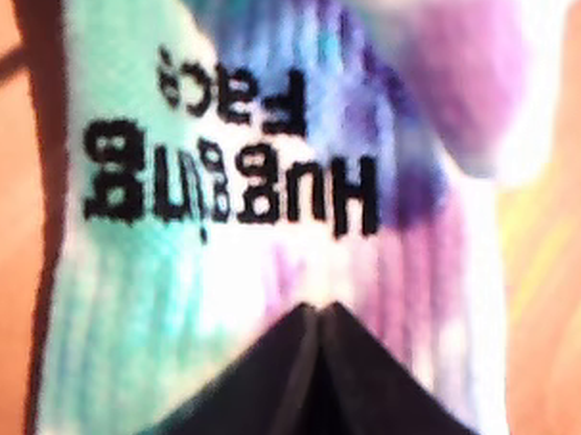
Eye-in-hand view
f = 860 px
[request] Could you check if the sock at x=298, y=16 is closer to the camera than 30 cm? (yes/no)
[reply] yes
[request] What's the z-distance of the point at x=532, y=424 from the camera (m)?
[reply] Estimated at 0.135 m.
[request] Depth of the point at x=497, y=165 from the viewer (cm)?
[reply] About 10.4 cm.
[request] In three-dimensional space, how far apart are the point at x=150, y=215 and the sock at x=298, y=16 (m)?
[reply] 0.034 m or so.
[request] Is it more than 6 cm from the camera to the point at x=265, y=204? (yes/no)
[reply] yes
